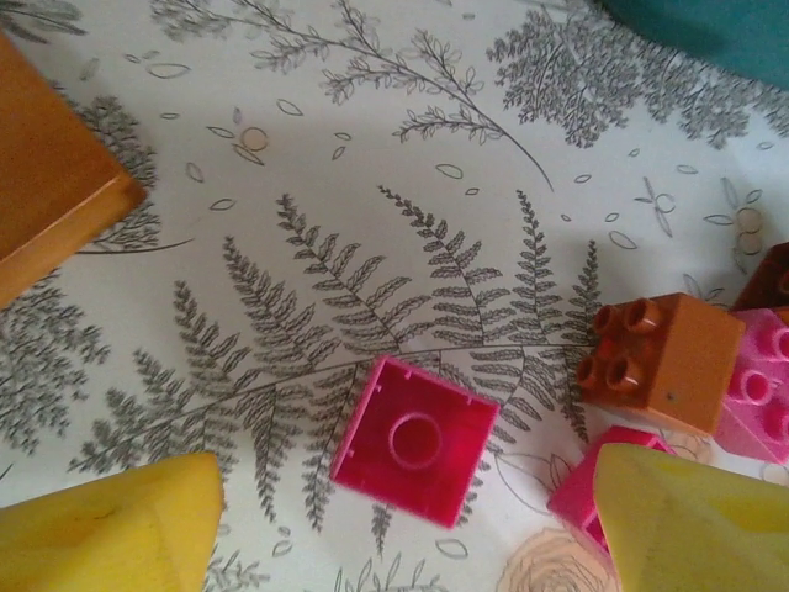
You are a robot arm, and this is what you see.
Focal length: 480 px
What advance is still needed to bring the fingertips level with the magenta pink lego at (412, 447)? (Unit: centimetres) A rough figure will do.
The gripper's remaining advance to be level with the magenta pink lego at (412, 447) is 2cm.

Horizontal alignment with the orange lego at (661, 364) requires moving which way, left or right?
With respect to the fingers, the orange lego at (661, 364) is located on the right.

Robot self-check: advance 5cm in gripper direction; still short of the orange lego at (661, 364)? (Y/N)
N

